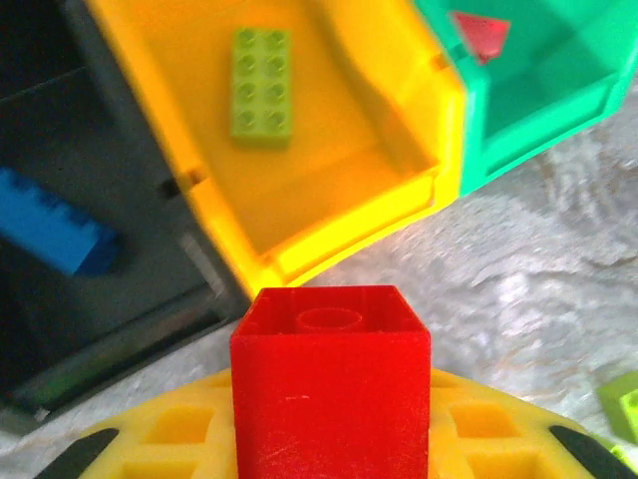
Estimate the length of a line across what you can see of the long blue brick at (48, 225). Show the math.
Real size ≈ 2.8 cm
Opposite edges: (32, 253), (64, 201)
Size in the image = sqrt((64 - 32)^2 + (253 - 201)^2) = 61 px
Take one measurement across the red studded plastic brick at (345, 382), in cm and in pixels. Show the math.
Real size ≈ 2.9 cm
Opposite edges: (232, 382), (429, 382)
Size in the image = 429 - 232 = 197 px
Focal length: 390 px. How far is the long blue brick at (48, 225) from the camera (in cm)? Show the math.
Depth = focal length * real size / size in the image = 390 * 2.8 / 61 = 17.9 cm
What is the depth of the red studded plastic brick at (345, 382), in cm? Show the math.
Depth = focal length * real size / size in the image = 390 * 2.9 / 197 = 5.7 cm
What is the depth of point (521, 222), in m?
0.250
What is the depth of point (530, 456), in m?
0.054
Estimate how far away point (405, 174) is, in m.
0.232
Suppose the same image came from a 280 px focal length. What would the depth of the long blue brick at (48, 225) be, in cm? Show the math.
Depth = focal length * real size / size in the image = 280 * 2.8 / 61 = 12.9 cm
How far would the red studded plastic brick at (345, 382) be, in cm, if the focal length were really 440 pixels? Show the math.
Depth = focal length * real size / size in the image = 440 * 2.9 / 197 = 6.5 cm
